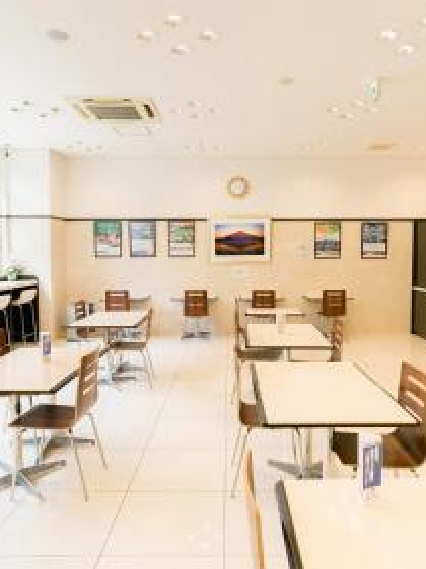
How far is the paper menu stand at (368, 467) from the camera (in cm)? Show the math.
Edge pixels: (370, 433), (370, 501)
True span: about 22.3 cm
Span in pixels = 501 - 433 = 68 px
Focal length: about 490 px
Distance = focal length * true span / span in pixels = 490 * 22.3 / 68 = 160.7 cm
